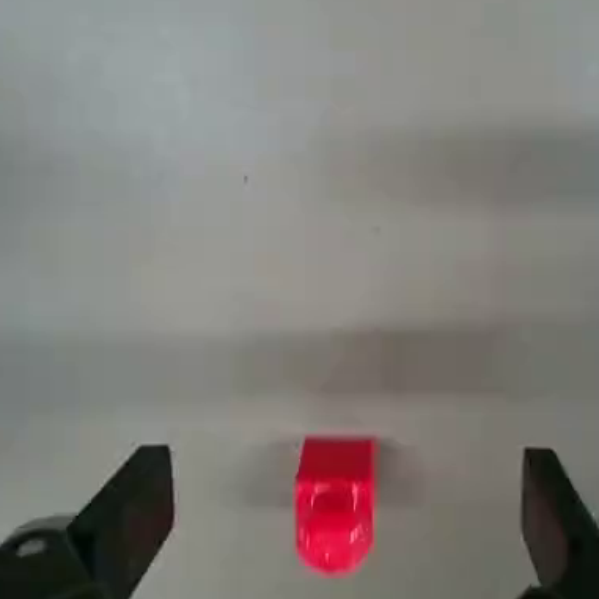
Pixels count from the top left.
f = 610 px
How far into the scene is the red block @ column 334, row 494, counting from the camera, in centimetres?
Approximately 24.1 cm.
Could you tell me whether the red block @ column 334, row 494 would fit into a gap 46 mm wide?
Yes
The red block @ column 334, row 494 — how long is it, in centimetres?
Roughly 5.6 cm.
